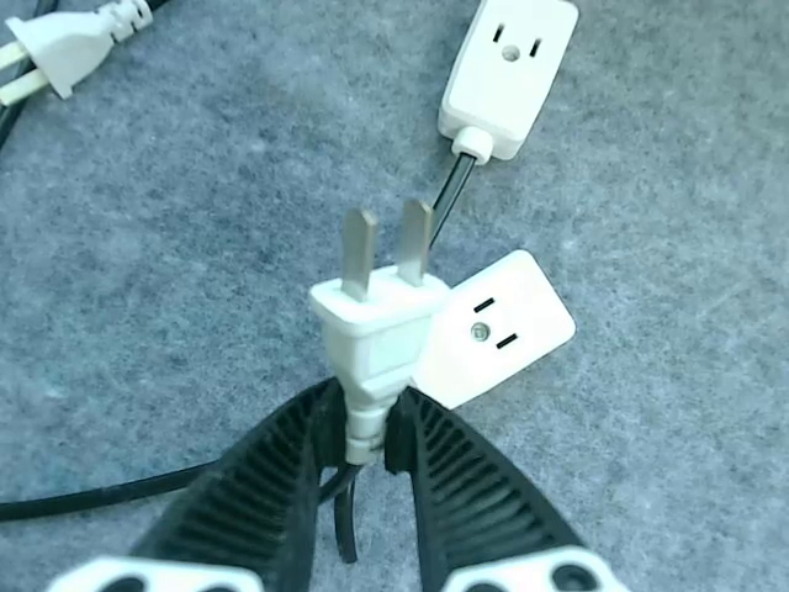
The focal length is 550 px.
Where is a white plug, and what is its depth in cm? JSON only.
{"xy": [377, 327], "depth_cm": 10.1}
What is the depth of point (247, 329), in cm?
16.7
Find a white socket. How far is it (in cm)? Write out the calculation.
Location: (493, 329)
Endpoints: (453, 287), (509, 376)
Apparent span = sqrt((509 - 453)**2 + (376 - 287)**2) = 105 px
Real span ~ 2.9 cm
Depth = focal length * real span / apparent span = 550 * 2.9 / 105 = 15.2 cm
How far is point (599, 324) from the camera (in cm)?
17.4
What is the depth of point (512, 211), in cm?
17.7
